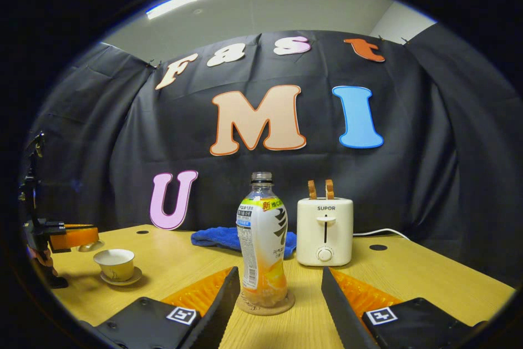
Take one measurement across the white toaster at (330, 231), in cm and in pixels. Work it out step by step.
True size ≈ 12.4 cm
Edge pixels: (296, 231), (353, 231)
Size in pixels = 353 - 296 = 57 px
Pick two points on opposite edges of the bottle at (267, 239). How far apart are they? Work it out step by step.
True size ≈ 5.4 cm
Edge pixels: (239, 239), (285, 239)
Size in pixels = 285 - 239 = 46 px
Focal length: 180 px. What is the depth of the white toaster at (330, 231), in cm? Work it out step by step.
Depth = focal length * true size / size in pixels = 180 * 12.4 / 57 = 39.2 cm
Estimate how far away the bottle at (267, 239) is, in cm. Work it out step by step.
Depth = focal length * true size / size in pixels = 180 * 5.4 / 46 = 21.1 cm
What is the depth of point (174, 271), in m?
0.311
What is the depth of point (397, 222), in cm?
56.6
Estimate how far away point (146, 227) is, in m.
0.697
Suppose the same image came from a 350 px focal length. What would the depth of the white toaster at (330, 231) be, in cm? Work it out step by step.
Depth = focal length * true size / size in pixels = 350 * 12.4 / 57 = 76.1 cm
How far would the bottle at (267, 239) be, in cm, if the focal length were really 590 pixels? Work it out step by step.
Depth = focal length * true size / size in pixels = 590 * 5.4 / 46 = 69.3 cm
